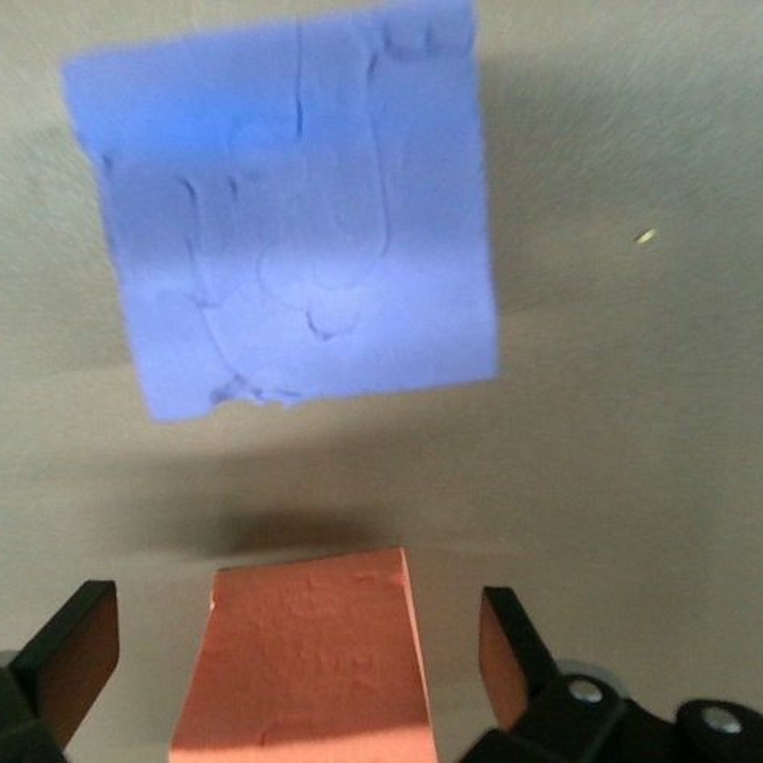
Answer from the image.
In a straight line, how far is the purple-blue block located at [296, 221] from the fingertips?
Answer:
Roughly 4.4 inches
camera to the orange block located at [310, 652] distance pls
Answer:
Roughly 6.1 inches
